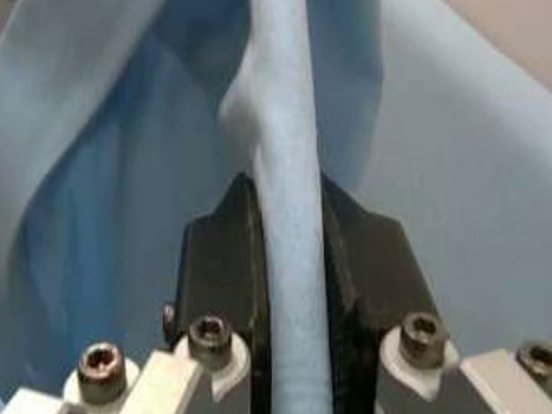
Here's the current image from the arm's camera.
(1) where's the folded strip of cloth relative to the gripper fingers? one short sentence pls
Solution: It's between the two black gripper fingers.
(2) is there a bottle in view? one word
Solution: No
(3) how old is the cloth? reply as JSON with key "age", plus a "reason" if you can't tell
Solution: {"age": null, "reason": "can't tell the cloth's age from a photo"}
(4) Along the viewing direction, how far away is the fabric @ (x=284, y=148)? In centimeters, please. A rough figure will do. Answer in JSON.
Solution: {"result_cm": 12}
